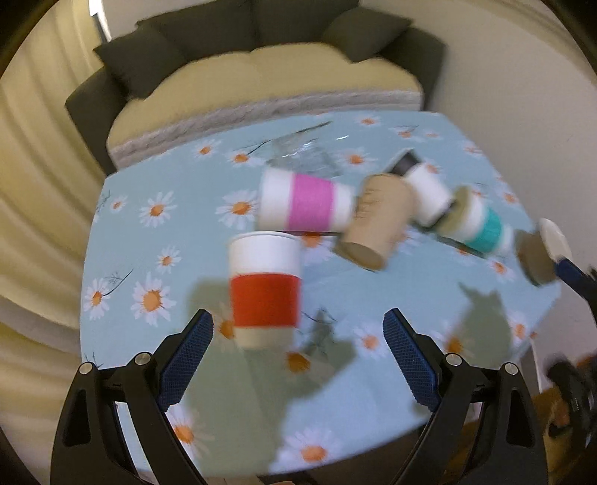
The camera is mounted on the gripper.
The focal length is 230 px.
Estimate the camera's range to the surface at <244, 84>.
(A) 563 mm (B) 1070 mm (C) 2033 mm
A
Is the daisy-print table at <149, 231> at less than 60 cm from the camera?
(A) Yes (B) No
A
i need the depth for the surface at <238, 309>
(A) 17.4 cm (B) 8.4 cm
A
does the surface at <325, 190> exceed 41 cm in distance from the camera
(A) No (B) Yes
A
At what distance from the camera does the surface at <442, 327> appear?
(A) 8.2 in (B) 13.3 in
A
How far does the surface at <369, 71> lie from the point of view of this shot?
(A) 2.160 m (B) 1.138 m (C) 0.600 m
C
